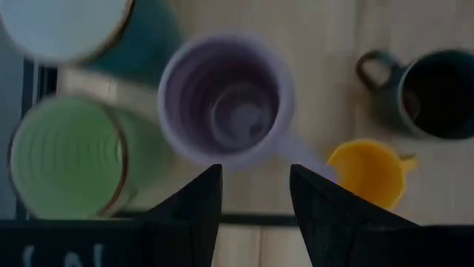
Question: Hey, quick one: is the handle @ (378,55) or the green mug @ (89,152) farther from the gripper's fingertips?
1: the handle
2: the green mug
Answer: 1

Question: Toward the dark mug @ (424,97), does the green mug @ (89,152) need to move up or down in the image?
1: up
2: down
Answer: 1

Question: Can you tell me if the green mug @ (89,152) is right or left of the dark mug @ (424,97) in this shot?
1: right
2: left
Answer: 2

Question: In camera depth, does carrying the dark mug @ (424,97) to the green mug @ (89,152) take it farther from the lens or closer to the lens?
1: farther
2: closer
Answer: 2

